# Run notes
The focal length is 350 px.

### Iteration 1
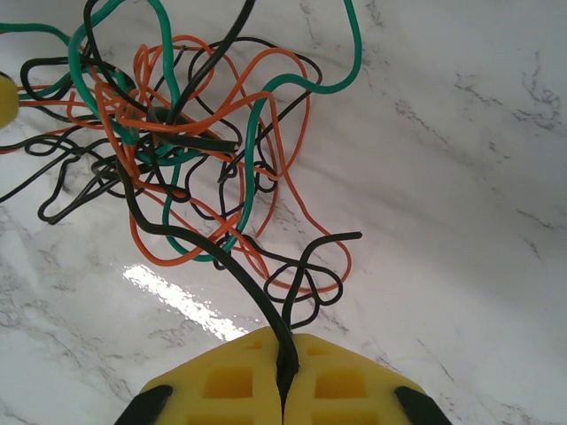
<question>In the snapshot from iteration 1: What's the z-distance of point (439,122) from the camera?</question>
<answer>16.3 cm.</answer>

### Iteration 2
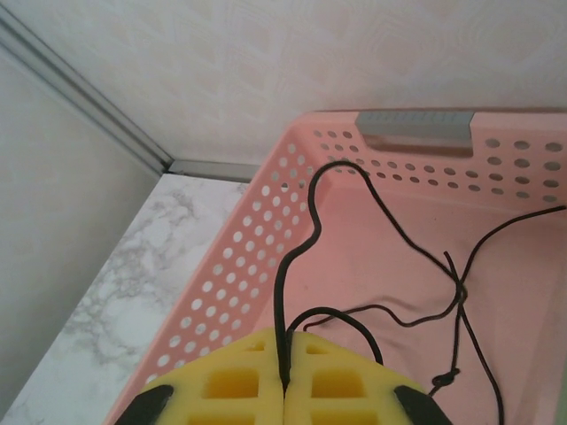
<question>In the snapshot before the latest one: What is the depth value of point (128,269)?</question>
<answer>20.2 cm.</answer>

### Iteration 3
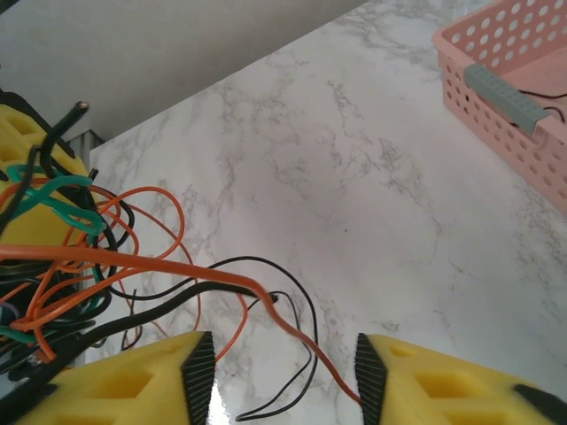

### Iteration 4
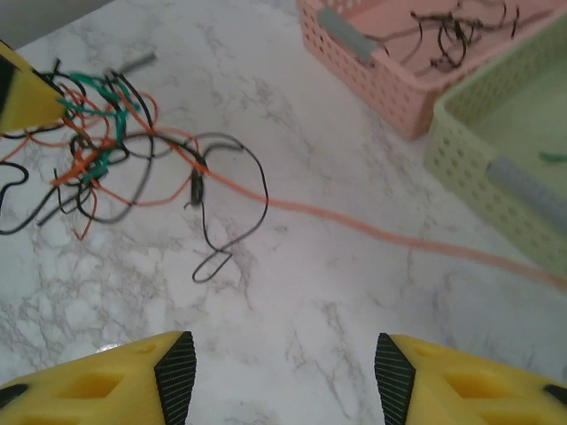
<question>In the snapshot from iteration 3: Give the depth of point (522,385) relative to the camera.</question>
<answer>6.4 cm.</answer>
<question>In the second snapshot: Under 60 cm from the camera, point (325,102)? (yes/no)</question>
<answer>Yes.</answer>
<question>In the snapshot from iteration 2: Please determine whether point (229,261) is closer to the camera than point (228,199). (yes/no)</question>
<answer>Yes.</answer>
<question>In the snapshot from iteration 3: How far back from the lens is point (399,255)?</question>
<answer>29.7 cm.</answer>
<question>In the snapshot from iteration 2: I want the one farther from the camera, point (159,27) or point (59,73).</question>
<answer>Point (59,73).</answer>
